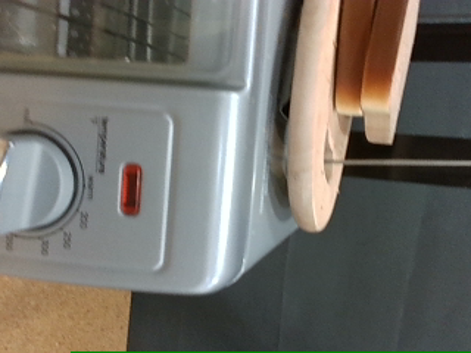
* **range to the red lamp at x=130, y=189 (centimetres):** 16.3
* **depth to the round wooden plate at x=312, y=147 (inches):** 6.9
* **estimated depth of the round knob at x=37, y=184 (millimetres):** 157
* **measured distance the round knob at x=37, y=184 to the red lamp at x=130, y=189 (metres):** 0.031
